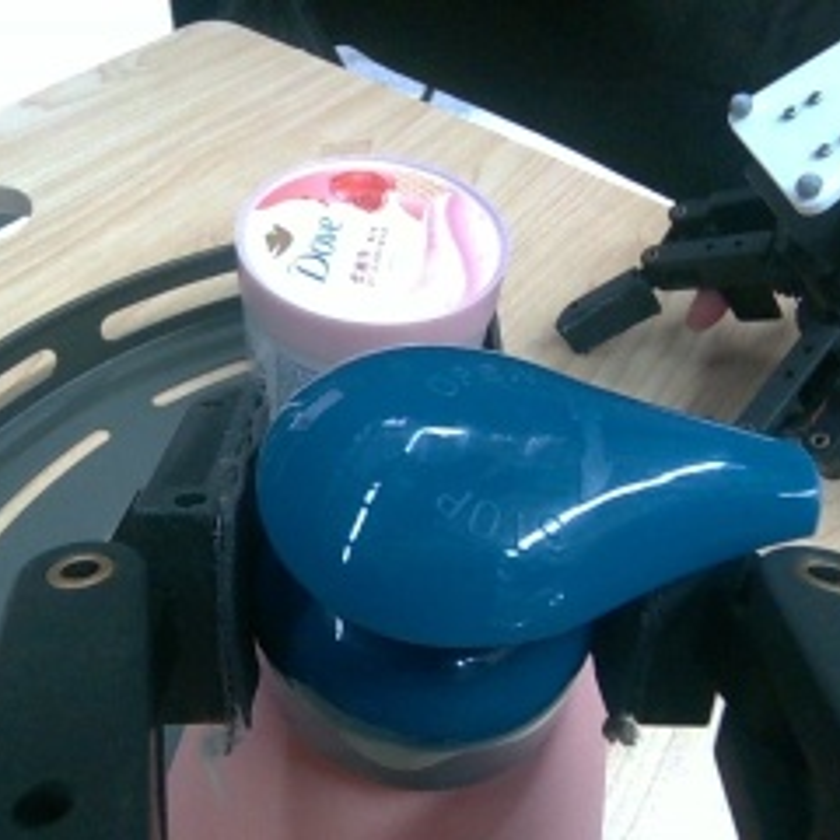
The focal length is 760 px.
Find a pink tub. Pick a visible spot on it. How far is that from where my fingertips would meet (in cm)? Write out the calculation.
Where the fingertips would meet: pixel (404, 471), depth ≈ 11.4 cm
Pink tub: pixel (369, 246), depth ≈ 26.1 cm
Forward = object depth - fingertip depth = 26.1 - 11.4 = 14.7 cm
Right of the fingertips ≈ 0.0 cm
Down from the fingertips ≈ -6.7 cm
Distance = √(forward² + right² + down²) = √(14.7² + 0.0² + (-6.7)²) = 16.2 cm
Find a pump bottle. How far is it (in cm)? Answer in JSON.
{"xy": [474, 579], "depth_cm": 7.2}
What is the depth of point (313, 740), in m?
0.092
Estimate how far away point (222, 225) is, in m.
0.384
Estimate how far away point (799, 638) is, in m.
0.063
